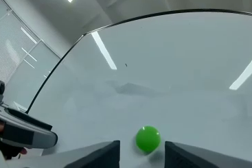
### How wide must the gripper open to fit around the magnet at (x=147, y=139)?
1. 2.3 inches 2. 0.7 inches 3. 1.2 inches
3

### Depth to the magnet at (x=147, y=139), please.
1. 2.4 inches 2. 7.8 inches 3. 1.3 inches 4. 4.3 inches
4

